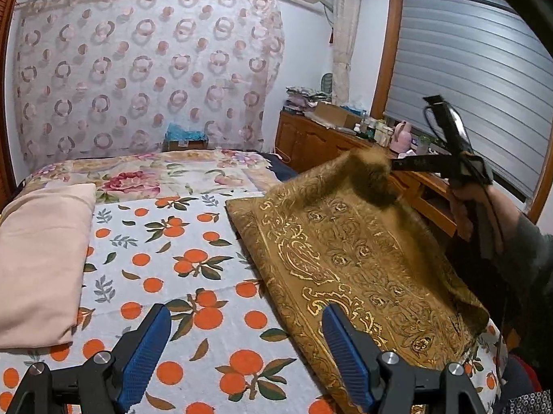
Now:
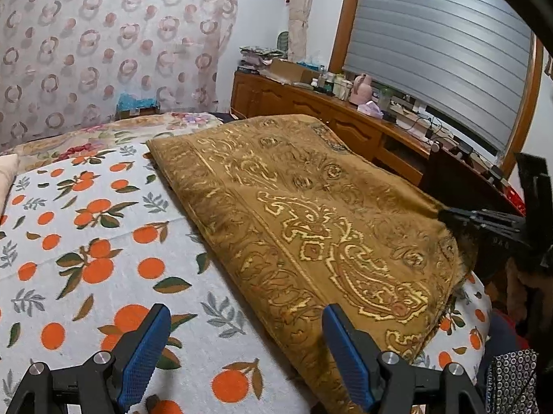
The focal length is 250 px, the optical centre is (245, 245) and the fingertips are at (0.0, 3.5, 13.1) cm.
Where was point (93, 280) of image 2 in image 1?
[205, 326]
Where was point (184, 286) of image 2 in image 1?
[284, 336]
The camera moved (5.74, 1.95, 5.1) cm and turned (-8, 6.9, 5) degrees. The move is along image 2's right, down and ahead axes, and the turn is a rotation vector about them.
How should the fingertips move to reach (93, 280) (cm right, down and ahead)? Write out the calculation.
Same point in image 1: (205, 326)
Lens distortion: too large to triangulate
Depth ≈ 15.9 cm
Right of the camera ≈ -11.3 cm
Down from the camera ≈ 2.6 cm
Offset = (right, down, depth) − fingertips = (-11.3, 2.6, 15.9) − (0.0, 3.5, 13.1) = (-11.3, -0.9, 2.8) cm
If I closed now, would that point be between the fingertips? no
